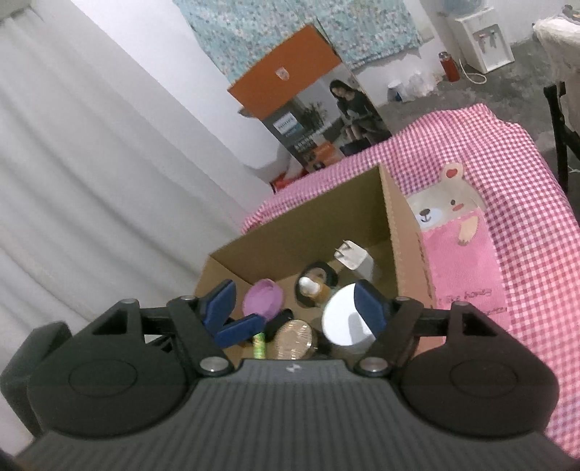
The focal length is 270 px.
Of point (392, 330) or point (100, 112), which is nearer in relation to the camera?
point (392, 330)

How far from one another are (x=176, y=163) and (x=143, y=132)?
27.7 cm

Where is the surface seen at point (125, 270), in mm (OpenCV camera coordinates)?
(-813, 233, 1106)

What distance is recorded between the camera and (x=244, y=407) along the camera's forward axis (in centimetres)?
4.2

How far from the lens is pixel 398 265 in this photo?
0.608 ft

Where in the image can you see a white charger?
(357, 261)

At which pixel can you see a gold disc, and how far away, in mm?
(293, 341), 292 mm

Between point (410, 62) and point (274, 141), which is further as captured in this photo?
point (274, 141)

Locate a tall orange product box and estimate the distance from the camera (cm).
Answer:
[290, 79], 98.6 cm

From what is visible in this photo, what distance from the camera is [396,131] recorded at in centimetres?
132.6

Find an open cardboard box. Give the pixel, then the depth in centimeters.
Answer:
[326, 202], 32.4 centimeters

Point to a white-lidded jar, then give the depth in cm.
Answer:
(344, 322), 18.6 cm

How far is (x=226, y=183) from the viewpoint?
63.99 inches

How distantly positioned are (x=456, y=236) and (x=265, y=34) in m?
1.683

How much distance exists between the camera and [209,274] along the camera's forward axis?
0.421m

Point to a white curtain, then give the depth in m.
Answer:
(90, 163), 1.041 m

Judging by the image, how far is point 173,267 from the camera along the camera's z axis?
51.85 inches

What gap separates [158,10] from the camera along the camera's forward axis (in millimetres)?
1253

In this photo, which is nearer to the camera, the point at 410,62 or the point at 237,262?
the point at 237,262

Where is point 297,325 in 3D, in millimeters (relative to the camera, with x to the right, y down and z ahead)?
(3, 122, 304)

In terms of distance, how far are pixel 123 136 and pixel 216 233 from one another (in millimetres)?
777

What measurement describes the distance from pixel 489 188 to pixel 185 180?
1460 mm

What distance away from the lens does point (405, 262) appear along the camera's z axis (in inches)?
7.66
